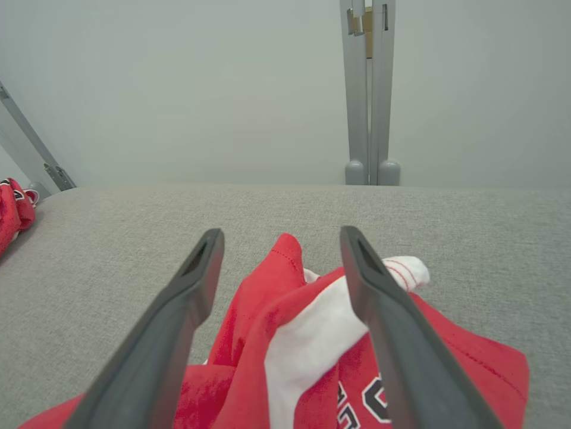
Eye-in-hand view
Check whether the distance from the camera to the upright metal post at (x=369, y=89) is below 400mm.
No
What distance is the point at (x=162, y=386) from the camera at, in millimetres?
60mm
Give me the range from the camera to the point at (x=154, y=24). Answer in millimetres.
547mm
How much distance lies between the point at (x=408, y=280) and the upright metal post at (x=369, y=89), point to point, in millimetres?
449mm
What distance separates the point at (x=224, y=36) from the point at (x=445, y=218), in millimetres?
488mm
What's the distance to the point at (x=224, y=36) from the camera position, in millimetres?
524mm
From where this photo was taken, how far away is the point at (x=445, y=218), in millimetres?
263mm
